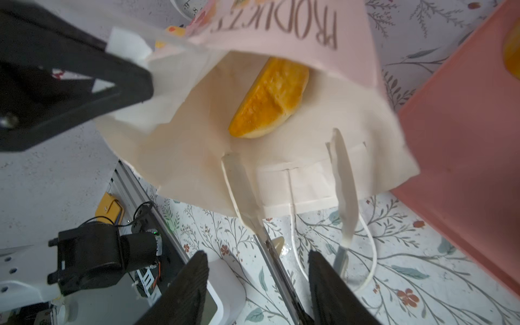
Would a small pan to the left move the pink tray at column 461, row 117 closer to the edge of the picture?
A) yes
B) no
A)

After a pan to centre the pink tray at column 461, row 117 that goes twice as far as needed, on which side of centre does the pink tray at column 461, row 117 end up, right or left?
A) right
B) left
B)

